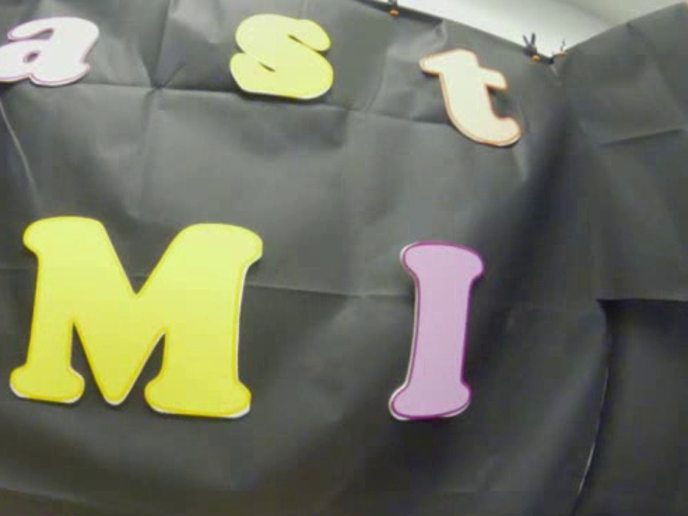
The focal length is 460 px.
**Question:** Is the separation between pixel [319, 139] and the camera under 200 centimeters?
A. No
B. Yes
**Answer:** B.

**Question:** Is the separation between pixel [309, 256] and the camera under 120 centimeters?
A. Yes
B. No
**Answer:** A.

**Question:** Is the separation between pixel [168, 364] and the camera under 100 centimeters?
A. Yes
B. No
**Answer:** A.

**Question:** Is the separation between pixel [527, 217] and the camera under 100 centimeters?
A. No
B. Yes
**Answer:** B.

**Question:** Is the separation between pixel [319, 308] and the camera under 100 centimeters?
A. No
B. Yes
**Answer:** B.

